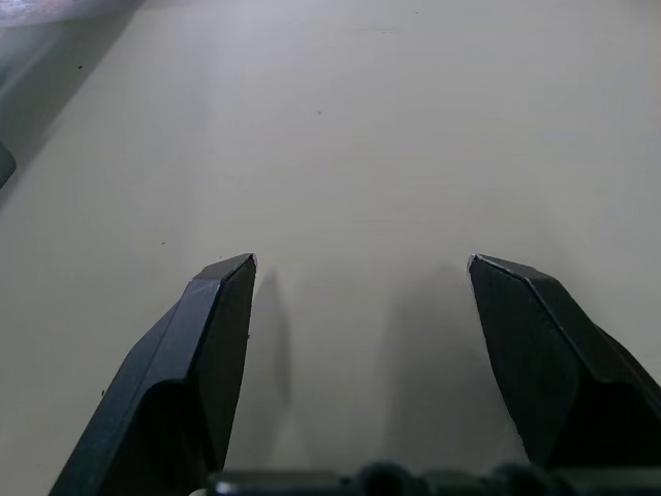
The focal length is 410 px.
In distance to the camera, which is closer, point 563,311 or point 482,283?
point 563,311

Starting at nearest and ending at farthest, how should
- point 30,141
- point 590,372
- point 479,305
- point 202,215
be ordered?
1. point 590,372
2. point 479,305
3. point 202,215
4. point 30,141

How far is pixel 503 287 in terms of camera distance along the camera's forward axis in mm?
85

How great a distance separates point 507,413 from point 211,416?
2.53 inches

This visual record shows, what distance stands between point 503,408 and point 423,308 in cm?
3.0

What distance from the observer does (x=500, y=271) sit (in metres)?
0.09

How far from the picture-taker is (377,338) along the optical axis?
104mm

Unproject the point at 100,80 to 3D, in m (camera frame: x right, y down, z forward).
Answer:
(-0.115, -0.085, 0.201)

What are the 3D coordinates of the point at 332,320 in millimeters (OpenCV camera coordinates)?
(1, 19, 108)

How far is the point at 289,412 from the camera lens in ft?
0.31

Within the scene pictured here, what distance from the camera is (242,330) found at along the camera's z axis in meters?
0.08

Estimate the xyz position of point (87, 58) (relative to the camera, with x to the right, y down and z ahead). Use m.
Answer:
(-0.130, -0.103, 0.215)

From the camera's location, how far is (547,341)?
6.8 cm

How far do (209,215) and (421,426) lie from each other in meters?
0.09

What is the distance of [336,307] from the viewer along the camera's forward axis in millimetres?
110

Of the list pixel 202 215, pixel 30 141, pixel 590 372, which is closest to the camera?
pixel 590 372

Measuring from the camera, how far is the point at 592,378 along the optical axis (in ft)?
0.20

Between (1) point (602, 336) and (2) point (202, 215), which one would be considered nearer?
(1) point (602, 336)

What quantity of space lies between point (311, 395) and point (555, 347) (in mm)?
55

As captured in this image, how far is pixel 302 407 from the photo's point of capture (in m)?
0.10

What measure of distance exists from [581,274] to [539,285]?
0.154ft

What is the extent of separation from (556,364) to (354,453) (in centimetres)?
4.7

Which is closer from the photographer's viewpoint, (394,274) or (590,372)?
(590,372)
